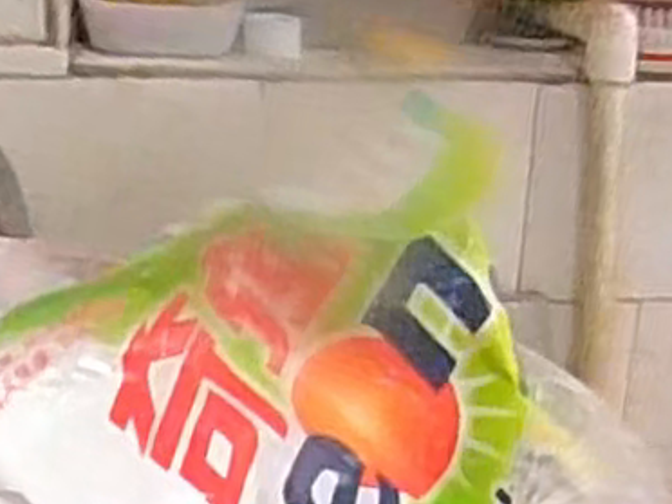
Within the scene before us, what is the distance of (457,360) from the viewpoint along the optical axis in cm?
63.4

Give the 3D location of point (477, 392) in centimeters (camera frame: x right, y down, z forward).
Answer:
(7.1, 7.0, 63.2)

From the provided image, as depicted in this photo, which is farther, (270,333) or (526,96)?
(526,96)

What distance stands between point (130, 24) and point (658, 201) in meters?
0.319

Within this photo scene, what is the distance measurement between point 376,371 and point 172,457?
0.117 meters

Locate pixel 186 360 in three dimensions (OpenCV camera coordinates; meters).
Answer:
(-0.070, 0.051, 0.604)

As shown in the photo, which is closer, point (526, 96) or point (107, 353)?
point (107, 353)

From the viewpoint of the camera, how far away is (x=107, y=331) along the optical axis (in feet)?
1.921

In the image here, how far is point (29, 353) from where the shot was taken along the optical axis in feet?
1.801

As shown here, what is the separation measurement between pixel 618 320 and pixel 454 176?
0.720 ft

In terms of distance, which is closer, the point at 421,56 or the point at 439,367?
the point at 439,367

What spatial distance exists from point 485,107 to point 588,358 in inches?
6.60

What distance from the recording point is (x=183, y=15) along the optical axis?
27.92 inches

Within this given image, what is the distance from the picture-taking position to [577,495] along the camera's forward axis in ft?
2.020

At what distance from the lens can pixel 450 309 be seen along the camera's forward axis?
63.3 cm

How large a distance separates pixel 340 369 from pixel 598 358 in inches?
7.74

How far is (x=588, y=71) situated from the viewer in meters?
0.687

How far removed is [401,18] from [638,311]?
22.6 cm

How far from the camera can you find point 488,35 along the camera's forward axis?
2.372 ft

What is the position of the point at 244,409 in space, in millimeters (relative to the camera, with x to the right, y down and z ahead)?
(-43, 74, 604)

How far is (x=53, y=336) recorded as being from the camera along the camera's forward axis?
567 mm
